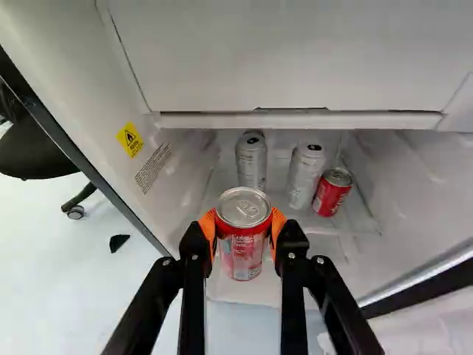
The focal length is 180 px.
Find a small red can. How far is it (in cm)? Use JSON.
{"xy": [335, 183], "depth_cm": 33.6}
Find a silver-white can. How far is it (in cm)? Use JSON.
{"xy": [307, 160], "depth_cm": 31.5}
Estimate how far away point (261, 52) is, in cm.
16.0
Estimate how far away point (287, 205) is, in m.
0.445
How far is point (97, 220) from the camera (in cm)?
87.4
